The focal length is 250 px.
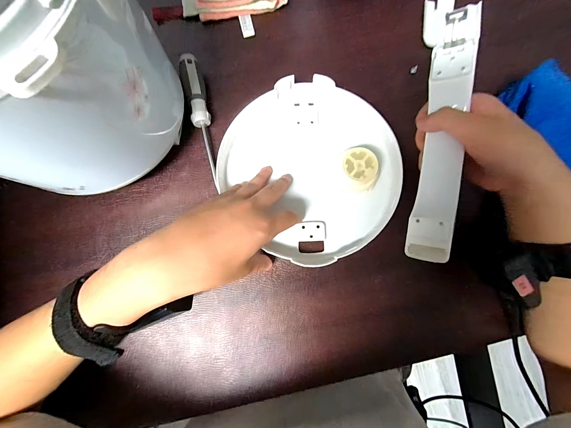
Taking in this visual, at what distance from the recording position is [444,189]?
0.226 m

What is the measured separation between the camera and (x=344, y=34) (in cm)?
34.3

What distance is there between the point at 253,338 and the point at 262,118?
0.842 feet

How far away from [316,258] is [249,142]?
161mm

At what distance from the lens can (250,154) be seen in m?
0.301

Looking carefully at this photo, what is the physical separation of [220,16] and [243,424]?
1.744 ft

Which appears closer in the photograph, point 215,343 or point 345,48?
point 215,343

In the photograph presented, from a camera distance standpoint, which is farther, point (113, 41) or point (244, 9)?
point (244, 9)

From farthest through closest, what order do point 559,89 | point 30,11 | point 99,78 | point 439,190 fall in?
1. point 559,89
2. point 439,190
3. point 99,78
4. point 30,11

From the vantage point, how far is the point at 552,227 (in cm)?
20.9

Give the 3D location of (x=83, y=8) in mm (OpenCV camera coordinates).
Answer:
(-120, -122, 146)

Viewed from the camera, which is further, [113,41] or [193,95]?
[193,95]

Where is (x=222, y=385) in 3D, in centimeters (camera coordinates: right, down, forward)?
(-6.9, 18.8, 27.0)

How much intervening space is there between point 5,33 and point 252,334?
0.294 metres

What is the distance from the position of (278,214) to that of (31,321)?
0.708 feet

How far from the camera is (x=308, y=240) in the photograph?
0.941 ft

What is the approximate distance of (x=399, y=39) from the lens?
32.6 centimetres

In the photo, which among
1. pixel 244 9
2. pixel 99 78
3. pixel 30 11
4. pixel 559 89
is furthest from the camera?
pixel 244 9

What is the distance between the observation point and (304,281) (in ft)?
0.943

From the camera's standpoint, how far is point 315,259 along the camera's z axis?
29.0cm

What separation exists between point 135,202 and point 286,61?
0.270 meters

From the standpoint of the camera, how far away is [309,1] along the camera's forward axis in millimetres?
349

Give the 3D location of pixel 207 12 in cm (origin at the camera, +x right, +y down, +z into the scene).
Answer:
(-10.6, -27.5, 33.7)
